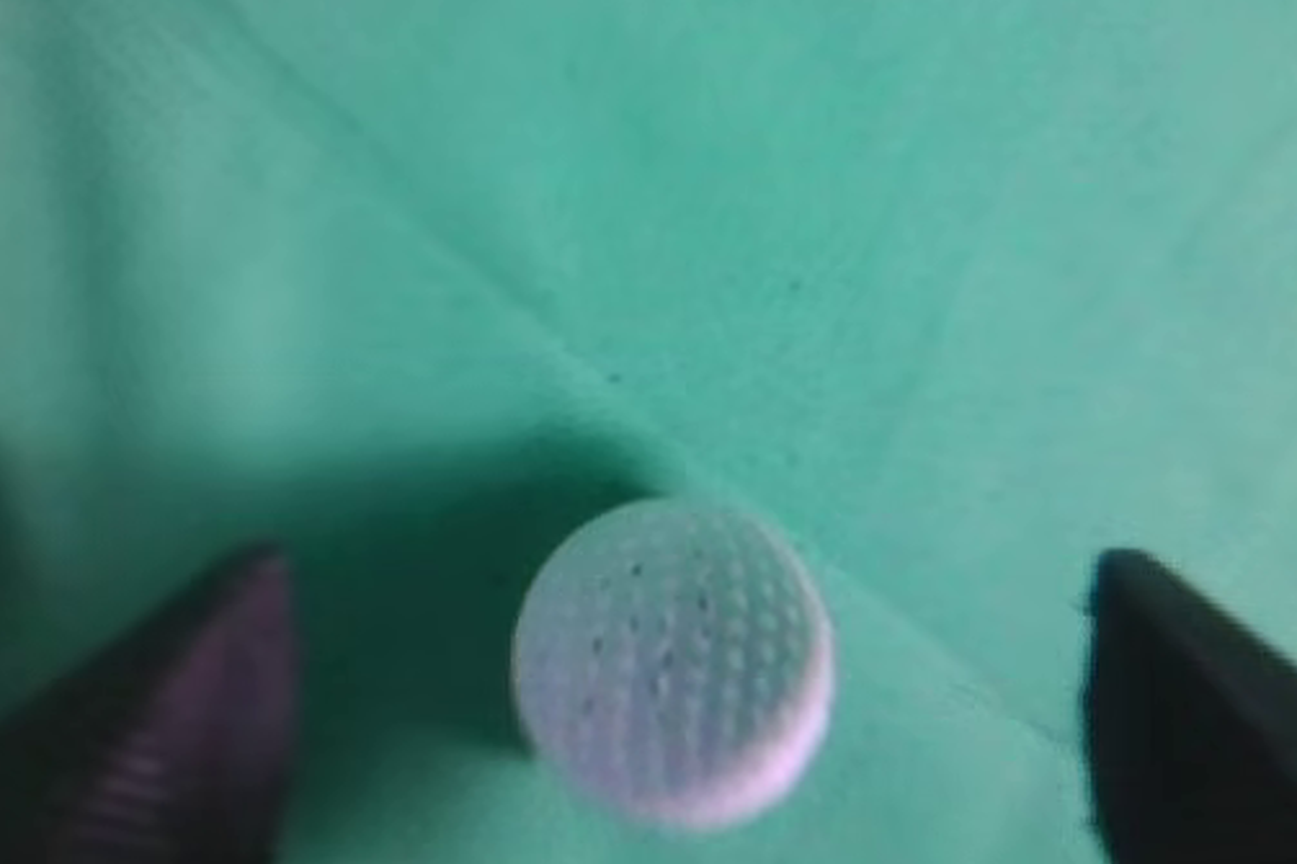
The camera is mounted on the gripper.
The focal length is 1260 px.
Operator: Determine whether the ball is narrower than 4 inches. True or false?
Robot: true
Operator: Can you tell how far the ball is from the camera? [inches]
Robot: Looks like 6 inches.
